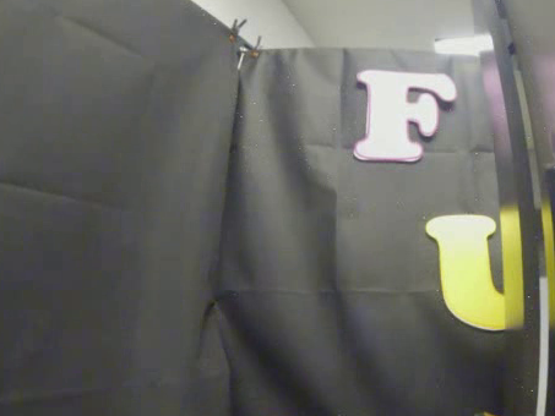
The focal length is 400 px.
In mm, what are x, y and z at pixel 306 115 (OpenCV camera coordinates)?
(73, -292, 1064)

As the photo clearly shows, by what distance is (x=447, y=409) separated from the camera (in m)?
0.689

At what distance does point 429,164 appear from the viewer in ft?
3.101

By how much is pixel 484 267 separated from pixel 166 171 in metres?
0.759

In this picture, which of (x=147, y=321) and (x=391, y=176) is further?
(x=391, y=176)

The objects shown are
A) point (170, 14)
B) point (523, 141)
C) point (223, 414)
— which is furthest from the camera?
point (170, 14)

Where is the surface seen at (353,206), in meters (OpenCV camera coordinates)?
(0.183, -0.005, 0.934)

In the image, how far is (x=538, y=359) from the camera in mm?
265

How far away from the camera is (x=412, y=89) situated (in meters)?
1.053

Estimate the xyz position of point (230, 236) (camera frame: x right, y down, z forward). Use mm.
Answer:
(-116, 78, 960)

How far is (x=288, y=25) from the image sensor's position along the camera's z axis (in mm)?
2423

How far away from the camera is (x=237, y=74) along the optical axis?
1.163 m

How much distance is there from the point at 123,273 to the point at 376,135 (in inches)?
28.83

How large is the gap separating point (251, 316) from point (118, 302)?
320 mm

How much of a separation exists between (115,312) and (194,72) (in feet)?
2.320

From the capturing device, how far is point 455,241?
0.826m

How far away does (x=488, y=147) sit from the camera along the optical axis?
0.930m

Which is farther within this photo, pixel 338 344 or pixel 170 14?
pixel 170 14

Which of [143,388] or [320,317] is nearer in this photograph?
[143,388]

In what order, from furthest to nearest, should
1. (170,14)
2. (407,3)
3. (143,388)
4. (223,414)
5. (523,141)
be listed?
(407,3) > (170,14) > (223,414) > (143,388) > (523,141)

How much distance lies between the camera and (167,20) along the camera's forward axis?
3.036 feet

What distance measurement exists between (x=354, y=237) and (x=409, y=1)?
2273 millimetres

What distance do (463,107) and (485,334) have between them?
71.6 centimetres
